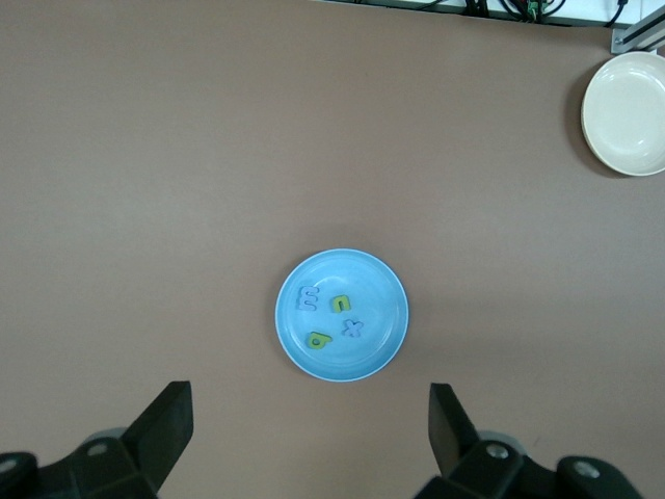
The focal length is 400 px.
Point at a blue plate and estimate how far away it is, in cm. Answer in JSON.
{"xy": [343, 307], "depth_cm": 61.6}
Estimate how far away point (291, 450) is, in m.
0.623
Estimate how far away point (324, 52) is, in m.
0.621
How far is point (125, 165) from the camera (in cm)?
59.4
